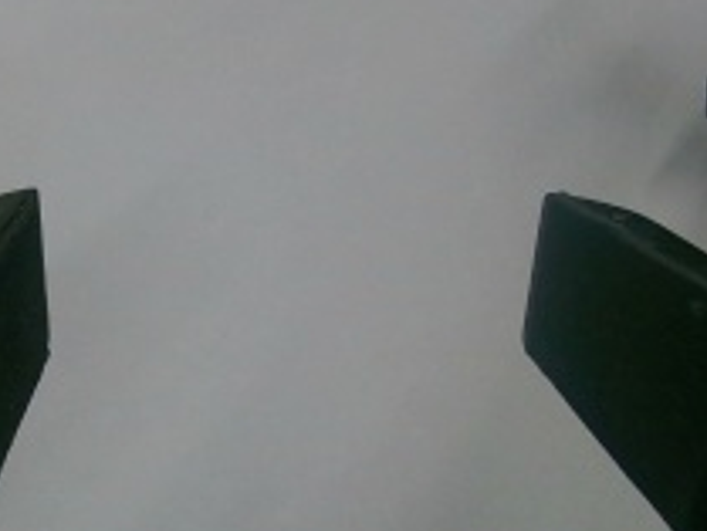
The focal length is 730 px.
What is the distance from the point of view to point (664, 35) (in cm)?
38.8

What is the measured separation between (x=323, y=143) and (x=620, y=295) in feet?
0.651

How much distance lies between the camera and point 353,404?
0.765 ft

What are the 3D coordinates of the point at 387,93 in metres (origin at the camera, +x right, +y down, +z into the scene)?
(0.013, -0.071, 0.307)

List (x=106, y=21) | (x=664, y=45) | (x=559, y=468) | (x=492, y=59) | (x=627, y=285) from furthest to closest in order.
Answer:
(x=664, y=45) > (x=492, y=59) > (x=106, y=21) > (x=559, y=468) > (x=627, y=285)

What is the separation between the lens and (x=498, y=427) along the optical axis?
0.248 meters

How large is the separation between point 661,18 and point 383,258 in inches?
8.90

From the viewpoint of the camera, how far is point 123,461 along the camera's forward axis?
199mm

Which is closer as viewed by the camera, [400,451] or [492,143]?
[400,451]

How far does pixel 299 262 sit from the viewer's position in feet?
0.825

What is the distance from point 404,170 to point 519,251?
0.052 metres

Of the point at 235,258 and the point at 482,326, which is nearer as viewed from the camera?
the point at 235,258

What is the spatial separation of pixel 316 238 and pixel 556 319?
16.0 centimetres

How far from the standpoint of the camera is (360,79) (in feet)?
1.002

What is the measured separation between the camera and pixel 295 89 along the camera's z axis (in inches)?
11.44

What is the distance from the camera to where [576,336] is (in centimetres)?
10.1

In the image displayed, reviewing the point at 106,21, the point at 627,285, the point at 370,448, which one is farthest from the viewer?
the point at 106,21

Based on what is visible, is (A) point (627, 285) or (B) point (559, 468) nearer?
(A) point (627, 285)

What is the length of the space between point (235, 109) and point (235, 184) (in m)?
0.035

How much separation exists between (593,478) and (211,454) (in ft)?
0.400

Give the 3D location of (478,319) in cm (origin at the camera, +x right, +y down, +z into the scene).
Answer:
(4.1, 1.8, 26.6)

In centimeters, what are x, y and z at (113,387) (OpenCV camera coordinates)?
(-7.0, 3.6, 20.8)

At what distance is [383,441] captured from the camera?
23.1 centimetres
